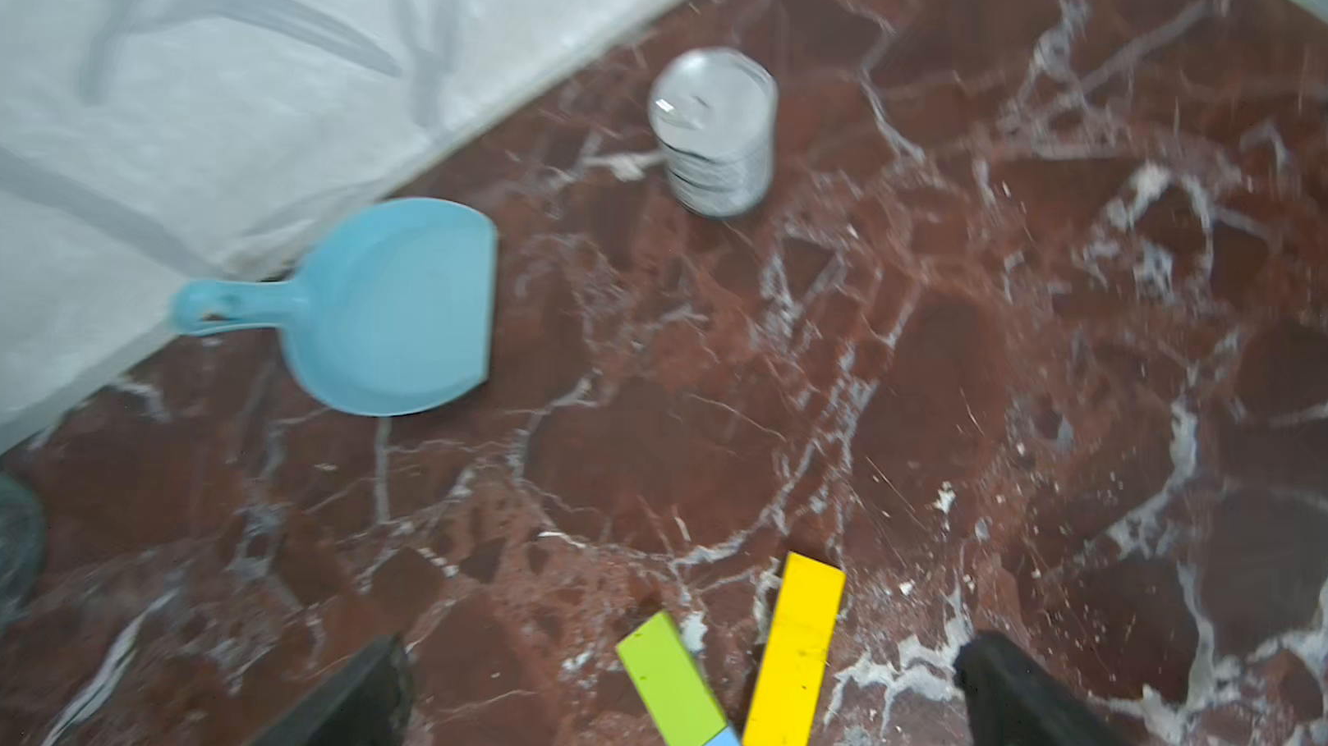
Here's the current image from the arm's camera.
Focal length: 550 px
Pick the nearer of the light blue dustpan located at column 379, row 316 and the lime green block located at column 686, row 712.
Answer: The lime green block.
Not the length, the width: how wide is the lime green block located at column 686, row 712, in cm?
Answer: 3 cm.
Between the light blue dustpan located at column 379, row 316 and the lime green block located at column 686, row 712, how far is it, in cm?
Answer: 31 cm.
